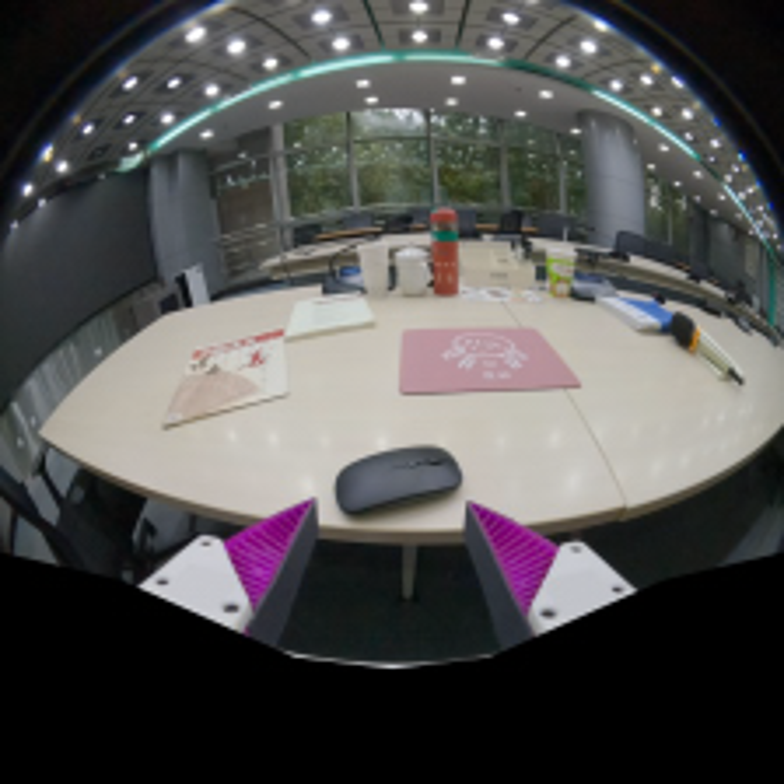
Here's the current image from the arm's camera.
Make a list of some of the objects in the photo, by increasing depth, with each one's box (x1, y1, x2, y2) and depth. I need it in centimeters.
1. black computer mouse: [336, 444, 462, 514]; 25.2 cm
2. pink mouse pad: [399, 329, 581, 396]; 46.2 cm
3. magazine: [164, 329, 287, 427]; 47.5 cm
4. red bottle: [430, 206, 458, 298]; 65.3 cm
5. green cup: [546, 252, 574, 298]; 65.5 cm
6. white notebook: [287, 294, 374, 340]; 65.8 cm
7. white mug: [357, 242, 388, 298]; 70.2 cm
8. white mug: [396, 248, 430, 298]; 70.3 cm
9. black chair: [616, 231, 648, 256]; 260.9 cm
10. black chair: [497, 210, 522, 234]; 272.2 cm
11. black chair: [536, 214, 578, 242]; 284.6 cm
12. black chair: [382, 214, 413, 234]; 285.0 cm
13. black chair: [294, 224, 322, 248]; 422.5 cm

